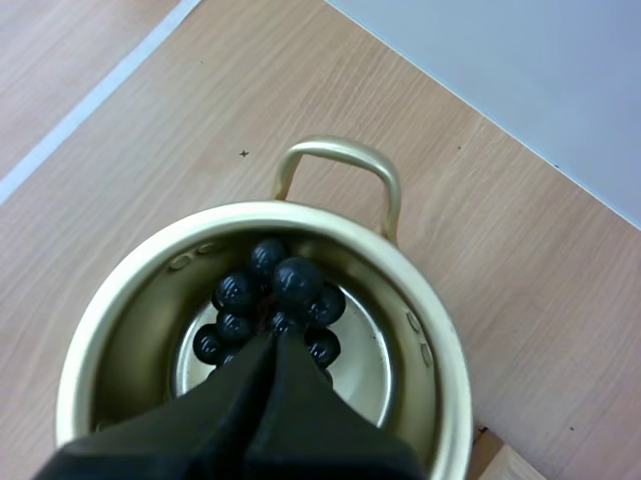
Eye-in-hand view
**The spot at pixel column 383, row 80 or the grapes at column 286, row 286: which one is nearer the camera?**
grapes at column 286, row 286

**The pot at column 441, row 401 or the spot at pixel column 549, row 445: which one is nearer the camera?**
pot at column 441, row 401

**The spot at pixel column 318, row 37 or the spot at pixel column 458, row 389: which one is nearer the camera?**
spot at pixel column 458, row 389

**The spot at pixel column 37, row 160 or the spot at pixel column 287, row 274: which one is nearer the camera?**
spot at pixel column 287, row 274

